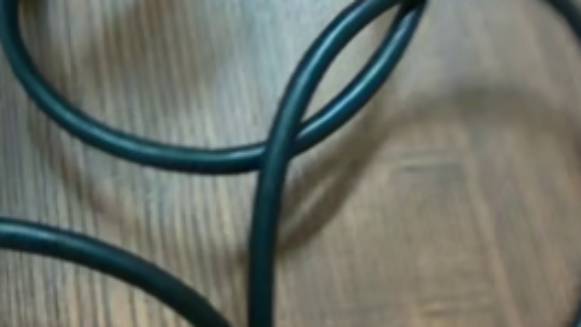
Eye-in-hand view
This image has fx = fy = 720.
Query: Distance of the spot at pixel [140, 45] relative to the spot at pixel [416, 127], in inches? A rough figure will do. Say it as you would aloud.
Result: three inches
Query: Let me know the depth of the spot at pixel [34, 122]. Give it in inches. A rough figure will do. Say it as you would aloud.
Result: seven inches
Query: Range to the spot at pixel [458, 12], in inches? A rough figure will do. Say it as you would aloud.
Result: eight inches
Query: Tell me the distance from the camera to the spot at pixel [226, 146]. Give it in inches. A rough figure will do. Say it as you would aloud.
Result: seven inches
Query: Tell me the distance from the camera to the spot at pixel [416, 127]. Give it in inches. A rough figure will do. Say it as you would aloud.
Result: eight inches
